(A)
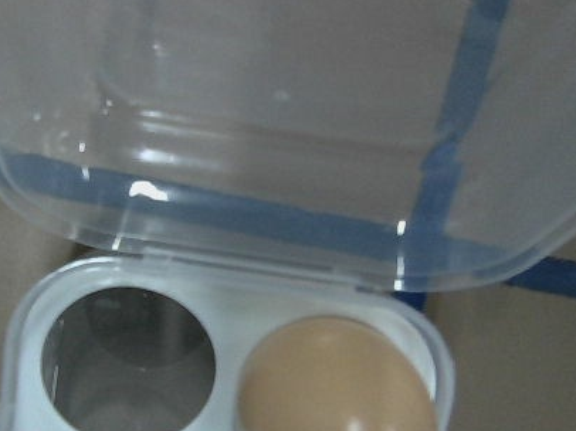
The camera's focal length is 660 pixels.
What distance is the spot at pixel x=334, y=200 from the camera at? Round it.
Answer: About 18 cm
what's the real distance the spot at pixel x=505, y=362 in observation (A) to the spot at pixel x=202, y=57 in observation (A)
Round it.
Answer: About 12 cm
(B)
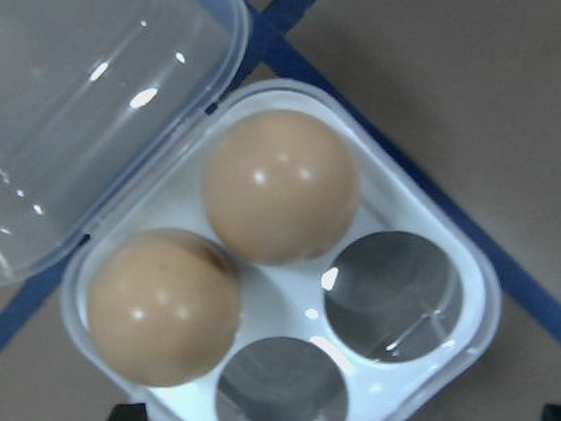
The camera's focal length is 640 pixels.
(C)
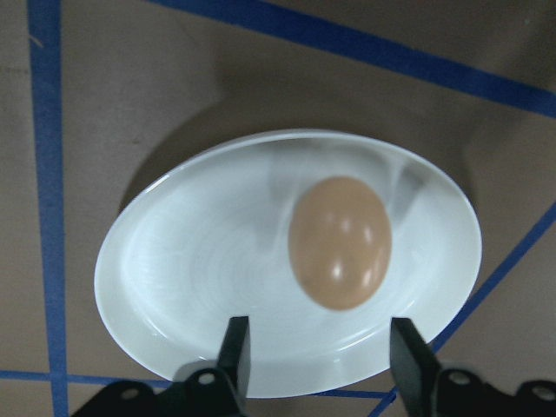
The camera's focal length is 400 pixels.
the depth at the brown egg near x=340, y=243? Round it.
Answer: About 18 cm
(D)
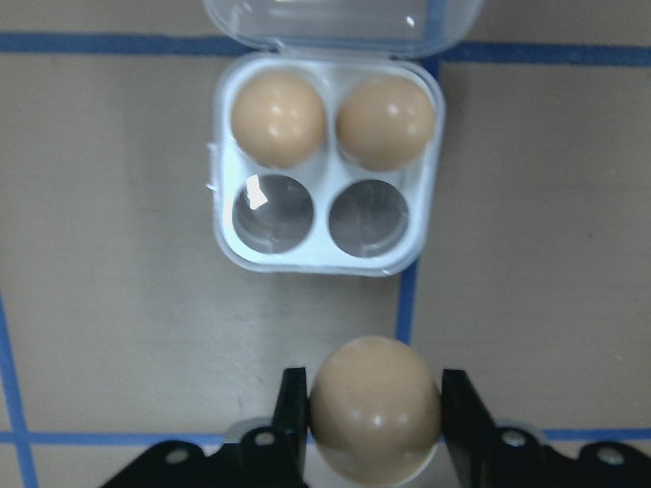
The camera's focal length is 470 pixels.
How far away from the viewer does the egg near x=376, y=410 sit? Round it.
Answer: About 13 cm
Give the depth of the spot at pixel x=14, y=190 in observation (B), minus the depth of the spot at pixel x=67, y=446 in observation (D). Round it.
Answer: -10 cm
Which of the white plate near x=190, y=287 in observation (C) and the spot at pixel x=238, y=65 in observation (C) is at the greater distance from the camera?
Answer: The white plate near x=190, y=287 in observation (C)
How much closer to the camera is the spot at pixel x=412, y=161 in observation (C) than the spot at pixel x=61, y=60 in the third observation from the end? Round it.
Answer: 4 cm
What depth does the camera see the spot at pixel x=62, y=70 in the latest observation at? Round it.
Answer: About 23 cm
